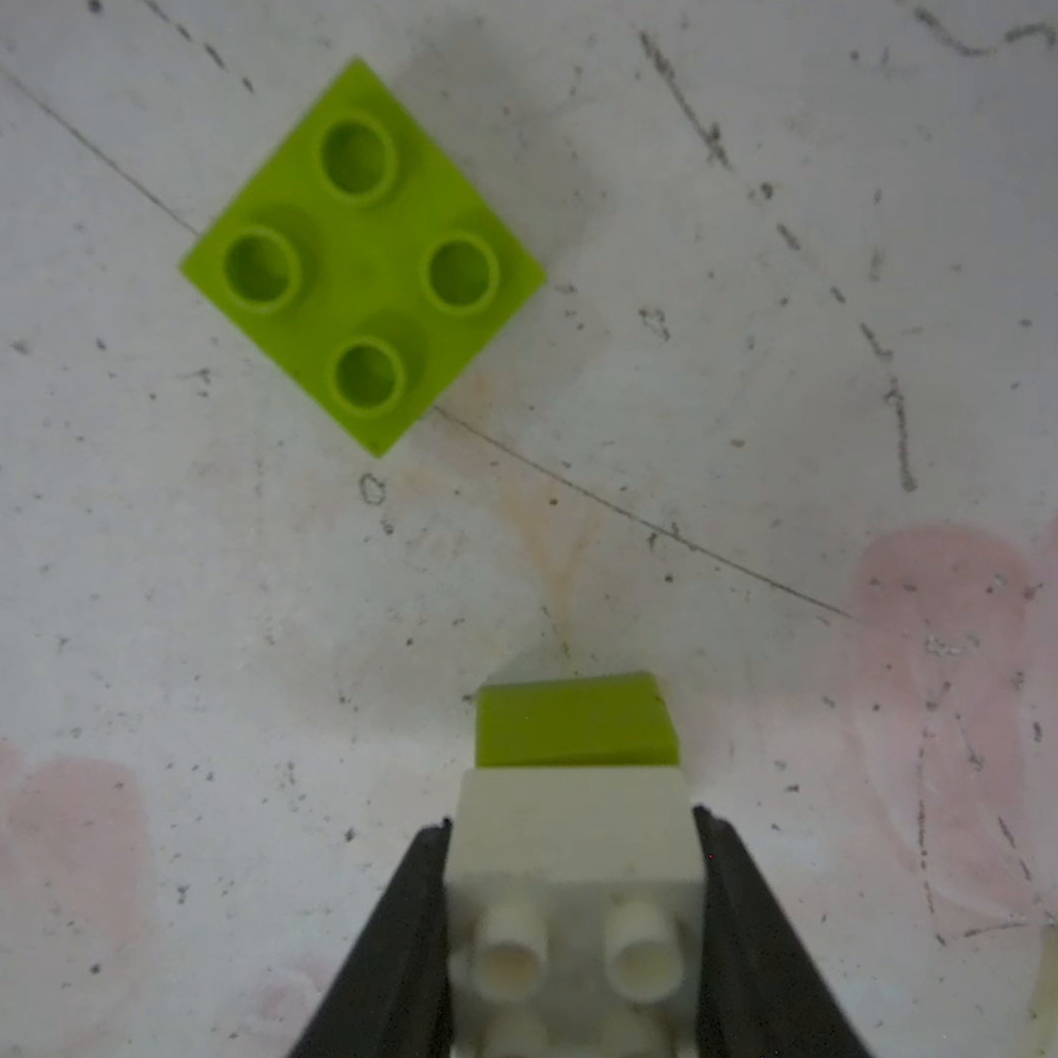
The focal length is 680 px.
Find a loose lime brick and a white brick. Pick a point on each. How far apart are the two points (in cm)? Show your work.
Loose lime brick: at (364, 256), depth ≈ 8.2 cm
White brick: at (573, 907), depth ≈ 7.9 cm
Offset in the image plane ≈ 7.6 cm
Depth offset = 8.2 - 7.9 = 0.3 cm
Total distance = √(offset in the image plane² + depth offset²) = √(7.6² + 0.3²) = 7.6 cm
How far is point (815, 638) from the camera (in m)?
0.124
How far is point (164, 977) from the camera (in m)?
0.128
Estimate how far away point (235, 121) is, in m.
0.093
